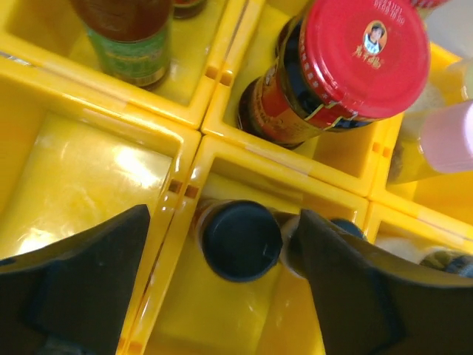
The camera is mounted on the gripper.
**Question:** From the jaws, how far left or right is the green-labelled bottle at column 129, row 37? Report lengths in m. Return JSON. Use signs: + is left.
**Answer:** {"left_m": 0.05}

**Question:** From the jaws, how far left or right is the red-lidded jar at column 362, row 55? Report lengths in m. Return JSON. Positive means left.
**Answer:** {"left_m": -0.06}

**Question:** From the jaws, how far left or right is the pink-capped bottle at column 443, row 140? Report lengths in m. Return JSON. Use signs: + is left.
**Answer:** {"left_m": -0.14}

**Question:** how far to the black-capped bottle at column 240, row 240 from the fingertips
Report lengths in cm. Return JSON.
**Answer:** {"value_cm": 2}

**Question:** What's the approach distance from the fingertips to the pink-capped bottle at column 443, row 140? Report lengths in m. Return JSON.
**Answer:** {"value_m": 0.06}

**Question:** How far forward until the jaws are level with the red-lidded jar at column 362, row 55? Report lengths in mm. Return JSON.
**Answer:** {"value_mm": 43}

